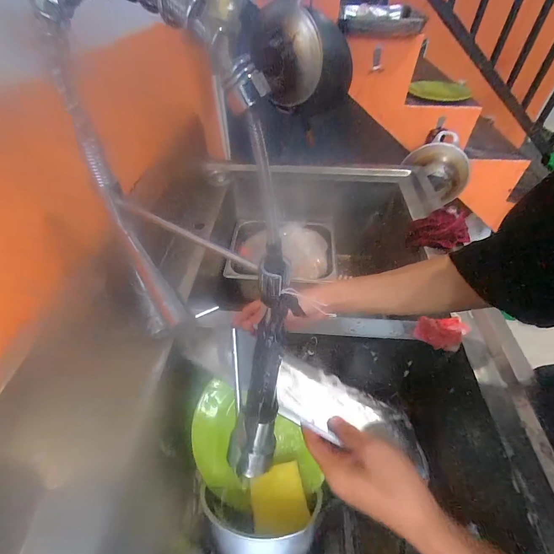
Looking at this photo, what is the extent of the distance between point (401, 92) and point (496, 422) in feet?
3.977

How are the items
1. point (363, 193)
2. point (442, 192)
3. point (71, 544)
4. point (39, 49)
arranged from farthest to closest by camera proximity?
point (442, 192)
point (363, 193)
point (71, 544)
point (39, 49)

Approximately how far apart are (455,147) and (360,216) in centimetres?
63.7

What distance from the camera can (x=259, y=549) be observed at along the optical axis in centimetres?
41.2

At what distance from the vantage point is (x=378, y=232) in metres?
1.037

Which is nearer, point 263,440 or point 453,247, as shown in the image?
point 263,440

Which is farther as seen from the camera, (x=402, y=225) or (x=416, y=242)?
(x=402, y=225)

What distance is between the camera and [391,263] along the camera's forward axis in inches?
44.50

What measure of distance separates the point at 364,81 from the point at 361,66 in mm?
66

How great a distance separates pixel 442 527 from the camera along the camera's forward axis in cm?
23.1

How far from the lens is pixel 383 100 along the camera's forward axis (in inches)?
46.33

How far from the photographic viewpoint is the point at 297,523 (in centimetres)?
43.9

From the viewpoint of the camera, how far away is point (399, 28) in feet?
3.124

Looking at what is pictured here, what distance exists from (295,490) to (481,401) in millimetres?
326

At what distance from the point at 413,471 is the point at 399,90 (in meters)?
1.331

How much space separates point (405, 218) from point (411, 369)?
628mm

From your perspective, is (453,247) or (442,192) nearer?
(453,247)

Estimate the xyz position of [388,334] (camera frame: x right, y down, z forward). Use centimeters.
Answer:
(19.9, 10.4, 52.8)

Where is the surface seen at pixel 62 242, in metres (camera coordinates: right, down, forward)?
(-0.289, -0.047, 0.396)

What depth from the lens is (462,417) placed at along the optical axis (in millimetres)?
468

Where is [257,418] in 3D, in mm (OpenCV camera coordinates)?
(-19, 139, 290)

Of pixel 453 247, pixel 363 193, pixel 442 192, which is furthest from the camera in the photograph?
pixel 442 192

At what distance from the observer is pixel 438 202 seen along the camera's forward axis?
122.8 centimetres
